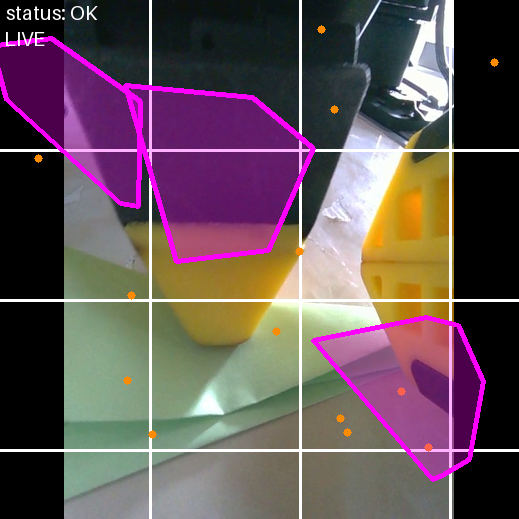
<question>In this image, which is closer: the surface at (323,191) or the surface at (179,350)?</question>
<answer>The surface at (323,191).</answer>
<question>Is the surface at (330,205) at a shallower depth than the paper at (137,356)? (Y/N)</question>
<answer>N.</answer>
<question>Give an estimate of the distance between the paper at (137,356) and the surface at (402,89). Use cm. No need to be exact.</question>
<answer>38 centimetres.</answer>
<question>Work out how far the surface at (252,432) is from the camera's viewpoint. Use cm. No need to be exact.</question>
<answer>7 centimetres.</answer>
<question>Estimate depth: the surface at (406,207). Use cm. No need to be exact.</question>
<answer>7 centimetres.</answer>
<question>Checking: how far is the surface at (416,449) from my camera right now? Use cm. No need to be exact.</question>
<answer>8 centimetres.</answer>
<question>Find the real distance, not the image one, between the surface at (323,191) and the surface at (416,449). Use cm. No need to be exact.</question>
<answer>6 centimetres.</answer>
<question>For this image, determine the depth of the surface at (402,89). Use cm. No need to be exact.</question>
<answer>34 centimetres.</answer>
